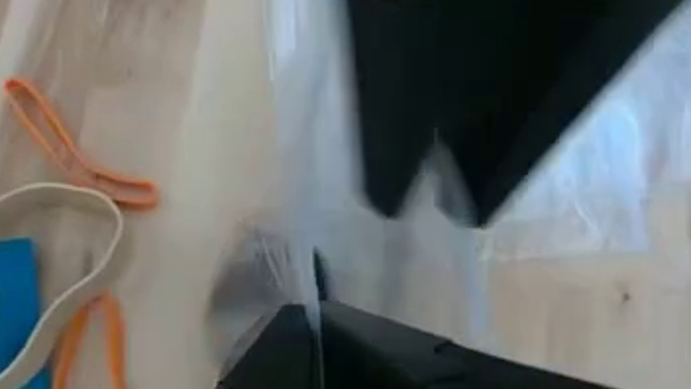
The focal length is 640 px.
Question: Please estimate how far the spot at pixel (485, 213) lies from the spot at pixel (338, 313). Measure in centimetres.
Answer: 3.3

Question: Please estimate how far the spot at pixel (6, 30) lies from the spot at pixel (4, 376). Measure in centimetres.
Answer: 15.2

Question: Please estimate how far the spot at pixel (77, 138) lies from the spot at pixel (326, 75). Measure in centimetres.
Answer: 11.2

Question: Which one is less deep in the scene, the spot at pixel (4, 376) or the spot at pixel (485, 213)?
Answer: spot at pixel (485, 213)

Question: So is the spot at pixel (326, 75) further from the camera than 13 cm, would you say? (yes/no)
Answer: Yes

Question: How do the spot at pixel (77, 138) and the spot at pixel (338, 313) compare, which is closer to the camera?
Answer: spot at pixel (338, 313)

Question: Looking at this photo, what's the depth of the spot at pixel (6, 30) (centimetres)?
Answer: 26.4

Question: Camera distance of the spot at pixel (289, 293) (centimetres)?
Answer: 25.5

